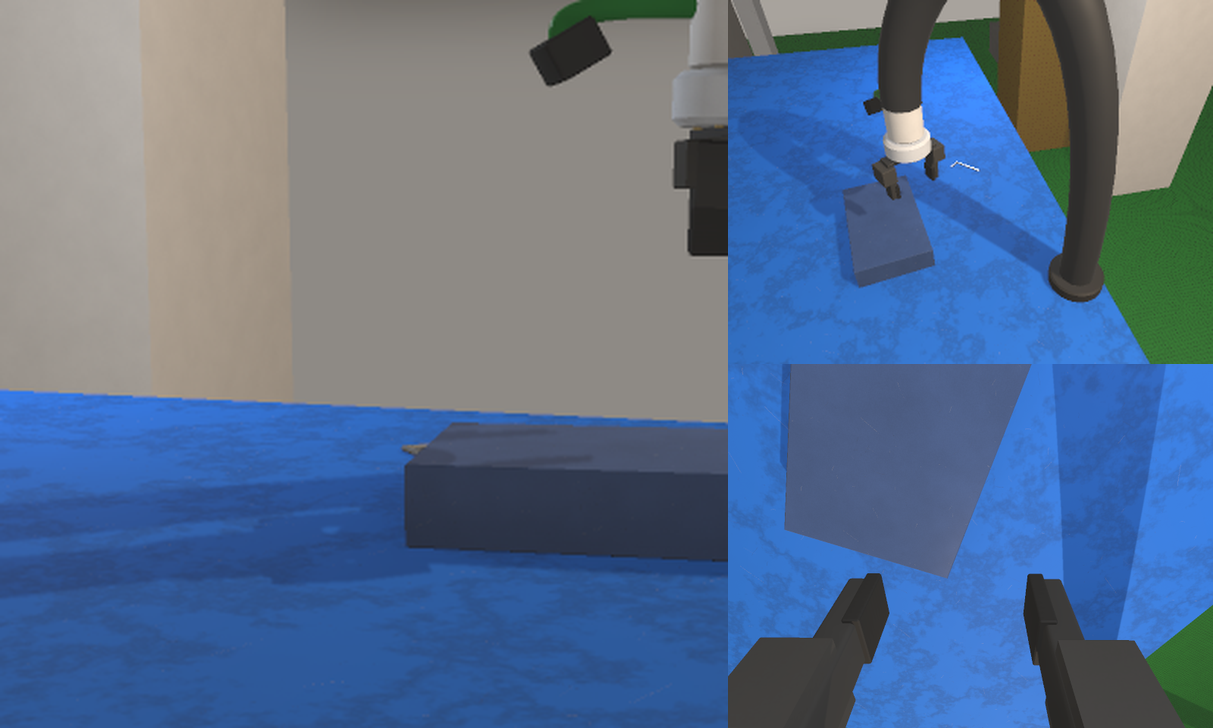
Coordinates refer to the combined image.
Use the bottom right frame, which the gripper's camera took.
How distant is the box located at (895, 454) from point (840, 399)? Answer: 44mm
Answer this for the image: point (1211, 431) closer to the camera than the box located at (895, 454)? Answer yes or no. Answer: no
Can you tell me which is farther away, point (840, 399) or point (958, 712)? Answer: point (958, 712)
For this image, is the camera closer to point (1019, 419) or not, when compared with point (935, 650)? Answer yes or no. Answer: yes
How much distance separates the camera from point (786, 612)? Answer: 320mm
